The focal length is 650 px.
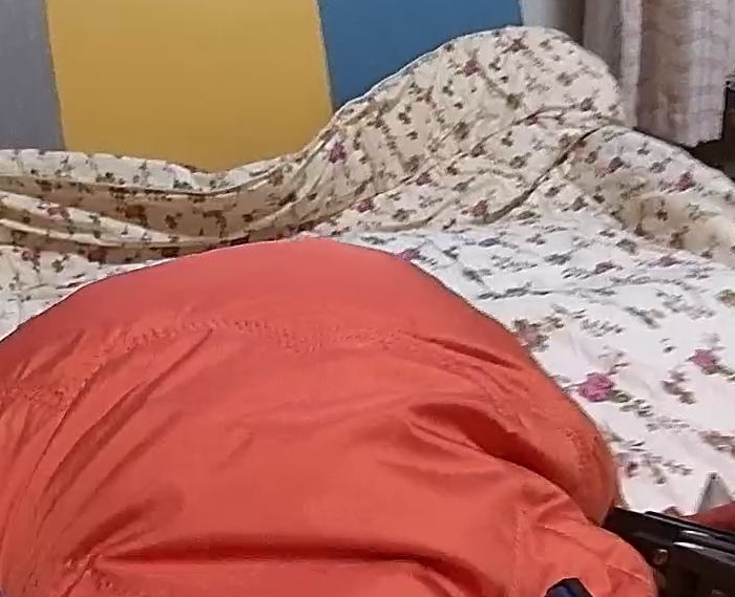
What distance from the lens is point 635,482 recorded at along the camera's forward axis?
25.1cm

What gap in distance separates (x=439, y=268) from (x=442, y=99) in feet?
1.556

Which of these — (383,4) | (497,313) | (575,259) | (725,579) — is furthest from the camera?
(383,4)

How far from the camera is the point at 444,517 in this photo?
11.0 centimetres

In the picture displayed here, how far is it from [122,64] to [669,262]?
710mm

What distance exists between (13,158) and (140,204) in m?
0.184

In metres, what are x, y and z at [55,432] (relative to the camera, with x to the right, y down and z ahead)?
(-0.066, 0.027, 0.125)

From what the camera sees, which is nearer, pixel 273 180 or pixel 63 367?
pixel 63 367

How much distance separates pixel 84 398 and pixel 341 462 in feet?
0.193

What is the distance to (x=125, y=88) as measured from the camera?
80.7cm

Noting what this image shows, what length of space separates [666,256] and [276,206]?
18.82 inches

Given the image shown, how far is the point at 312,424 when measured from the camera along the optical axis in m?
0.121

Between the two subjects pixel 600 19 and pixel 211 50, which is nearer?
pixel 211 50

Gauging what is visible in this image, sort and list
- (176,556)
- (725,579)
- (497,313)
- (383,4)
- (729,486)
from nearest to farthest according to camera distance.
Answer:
(176,556), (725,579), (729,486), (497,313), (383,4)

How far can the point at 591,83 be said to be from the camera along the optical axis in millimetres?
973

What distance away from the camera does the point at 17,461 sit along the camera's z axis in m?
0.120

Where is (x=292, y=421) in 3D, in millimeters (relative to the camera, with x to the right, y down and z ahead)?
(-14, 23, 121)

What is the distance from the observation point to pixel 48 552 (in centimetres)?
10.4

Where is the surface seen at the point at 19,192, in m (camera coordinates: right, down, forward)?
(-0.442, -0.153, 0.750)

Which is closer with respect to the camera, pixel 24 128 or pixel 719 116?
pixel 24 128

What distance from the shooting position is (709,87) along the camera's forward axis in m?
1.245

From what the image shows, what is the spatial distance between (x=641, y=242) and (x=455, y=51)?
0.488 m

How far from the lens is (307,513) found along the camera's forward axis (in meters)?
0.106
